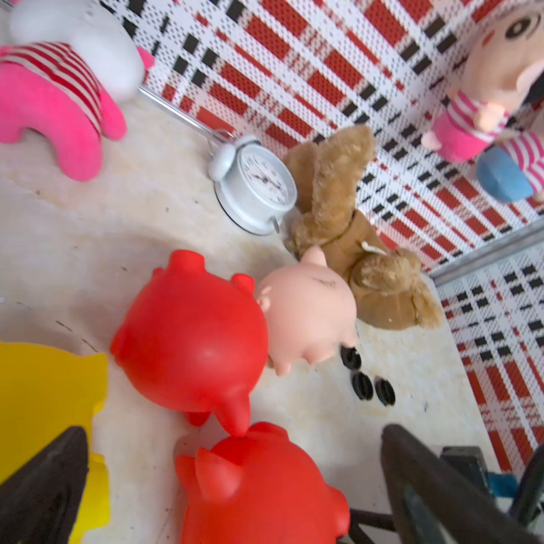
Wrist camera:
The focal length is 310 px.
**Question:** Left or right: where is the red piggy bank at x=189, y=342 relative to the jaws?
**Answer:** left

**Question:** The white alarm clock — left of the gripper or not?
**Answer:** nope

**Question:** How far are the tips of the gripper jaws from the brown plush dog at x=398, y=304?
**Answer:** approx. 15.8 inches

**Question:** How far does the TCP still need to travel forward to reach the level of the red piggy bank at x=189, y=342?
**Answer:** approx. 3.9 inches

**Question:** how far do the fingers have to go forward to get to the white alarm clock
**Answer:** approx. 13.0 inches

